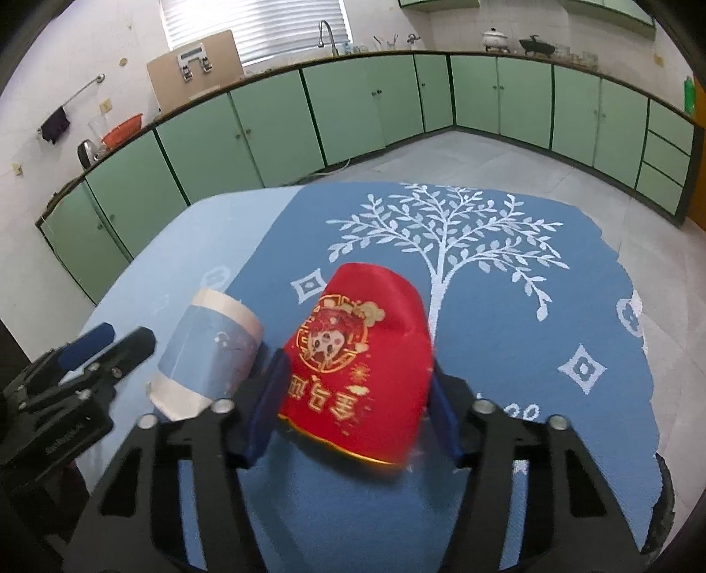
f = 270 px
**Depth reading at the spot at pixel column 414, row 296? Answer in a sentence.**
It's 11.3 cm away.

**Can you tell me whether the spot at pixel column 263, row 124 or the spot at pixel column 373, row 500 is closer to the camera? Answer in a sentence.**
The spot at pixel column 373, row 500 is in front.

**Give me the range from the camera to the spot at pixel column 309, row 83. Tell me briefly.**
Looks like 120.4 cm.

**does the camera sit more than 8 cm from the spot at pixel column 338, row 309
Reply YES or NO.**
YES

**What's the z-distance of the spot at pixel column 329, row 362 from the camera? Answer in a sentence.**
The depth is 10.8 cm.

**What distance is the spot at pixel column 352, row 117 from the camera at? Answer in a sentence.**
It's roughly 147.3 cm from the lens.

